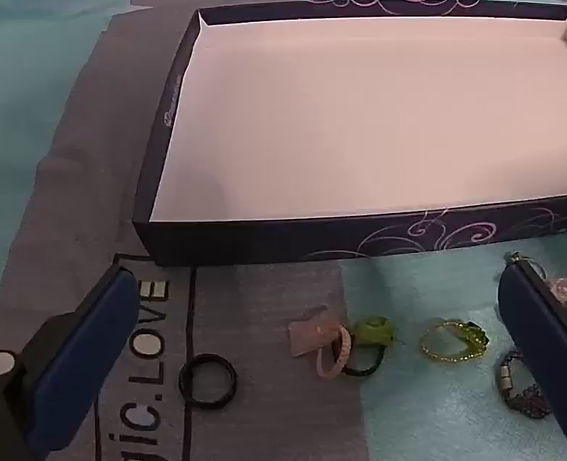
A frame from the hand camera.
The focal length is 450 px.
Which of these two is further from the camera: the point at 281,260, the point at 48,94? point at 48,94
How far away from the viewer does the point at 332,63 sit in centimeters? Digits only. 27.5
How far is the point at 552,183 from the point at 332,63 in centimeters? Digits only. 15.8
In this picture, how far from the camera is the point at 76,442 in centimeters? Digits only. 14.8
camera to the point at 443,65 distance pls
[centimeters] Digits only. 27.0
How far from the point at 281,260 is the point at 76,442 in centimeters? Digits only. 11.7
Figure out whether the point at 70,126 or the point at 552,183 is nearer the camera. point at 552,183
